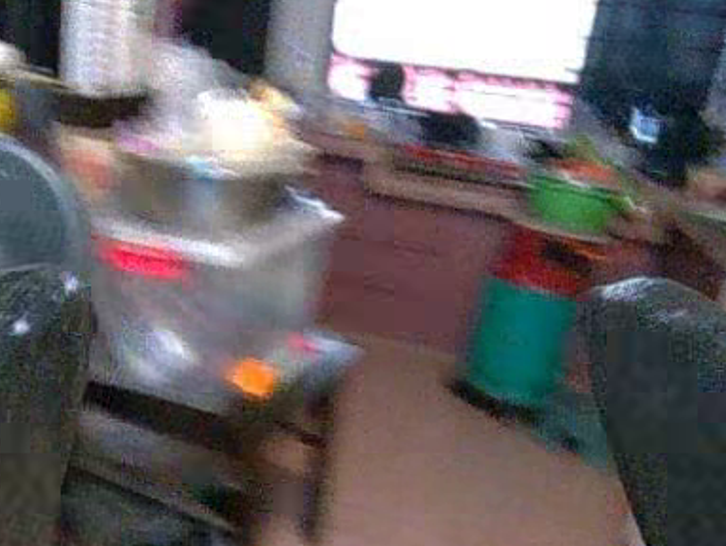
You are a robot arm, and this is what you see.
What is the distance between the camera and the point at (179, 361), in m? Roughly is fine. Roughly 0.98 m.
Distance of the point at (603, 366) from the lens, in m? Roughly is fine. Roughly 0.10 m.
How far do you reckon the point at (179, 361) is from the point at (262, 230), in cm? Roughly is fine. Roughly 21 cm.
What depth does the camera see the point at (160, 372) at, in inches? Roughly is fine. Roughly 39 in.
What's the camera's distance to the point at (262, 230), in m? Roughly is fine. Roughly 1.04 m.
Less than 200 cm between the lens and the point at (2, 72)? Yes.
